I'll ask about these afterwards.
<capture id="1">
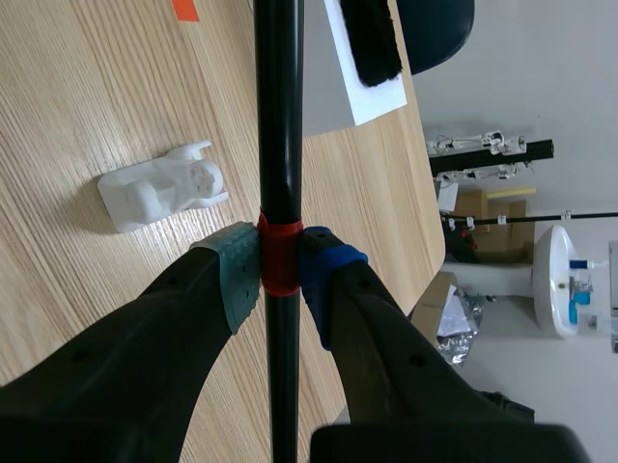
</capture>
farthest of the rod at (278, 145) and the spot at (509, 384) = The spot at (509, 384)
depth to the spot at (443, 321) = 2.18 m
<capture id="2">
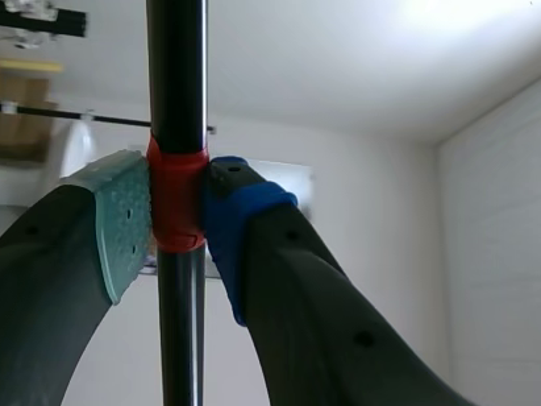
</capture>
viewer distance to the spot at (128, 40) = 2.00 m
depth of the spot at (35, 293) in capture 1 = 0.21 m
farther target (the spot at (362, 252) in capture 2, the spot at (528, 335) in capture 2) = The spot at (362, 252) in capture 2
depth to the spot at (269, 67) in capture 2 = 2.19 m
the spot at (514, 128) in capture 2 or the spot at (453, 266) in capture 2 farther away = The spot at (453, 266) in capture 2
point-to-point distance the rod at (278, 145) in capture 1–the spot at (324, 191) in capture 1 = 0.32 m
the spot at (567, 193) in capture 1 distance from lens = 2.21 m
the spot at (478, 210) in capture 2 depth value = 2.57 m
